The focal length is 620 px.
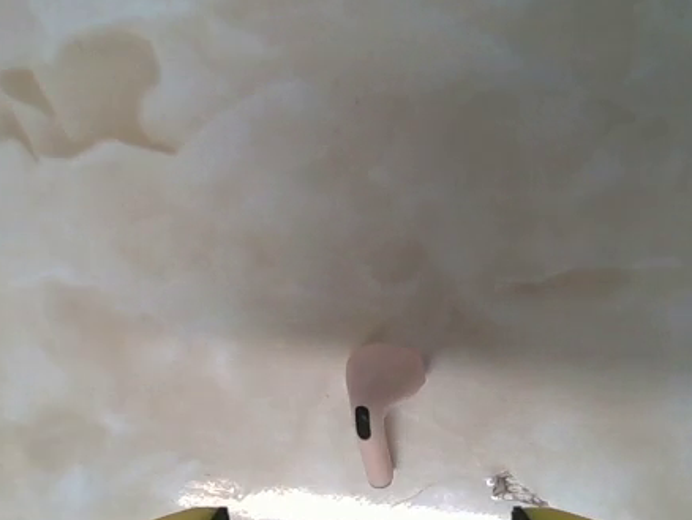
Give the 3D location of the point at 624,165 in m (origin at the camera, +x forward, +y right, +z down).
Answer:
(0.119, 0.054, -0.018)

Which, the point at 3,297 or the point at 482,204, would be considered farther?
the point at 3,297

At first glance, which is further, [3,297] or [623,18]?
[3,297]

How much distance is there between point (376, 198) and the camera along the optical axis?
0.13 metres

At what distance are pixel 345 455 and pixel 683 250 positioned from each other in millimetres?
83

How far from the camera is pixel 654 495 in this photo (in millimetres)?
124

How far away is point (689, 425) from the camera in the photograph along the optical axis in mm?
121

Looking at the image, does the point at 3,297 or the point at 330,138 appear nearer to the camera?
the point at 330,138

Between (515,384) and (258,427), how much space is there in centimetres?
5.9

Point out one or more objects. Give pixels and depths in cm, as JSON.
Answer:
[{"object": "table", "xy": [52, 234], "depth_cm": 14.9}, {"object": "pale pink earbud", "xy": [376, 400], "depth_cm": 13.0}]

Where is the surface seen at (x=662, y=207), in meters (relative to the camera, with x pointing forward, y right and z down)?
(0.118, 0.061, -0.010)

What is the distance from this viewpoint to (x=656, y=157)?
11.8 cm

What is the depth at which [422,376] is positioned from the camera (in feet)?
0.43

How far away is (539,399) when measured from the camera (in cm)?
12.7

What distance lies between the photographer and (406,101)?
12.7 centimetres

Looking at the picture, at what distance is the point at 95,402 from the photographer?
0.15 m

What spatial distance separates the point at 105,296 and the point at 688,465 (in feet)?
0.44

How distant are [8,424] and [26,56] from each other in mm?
90
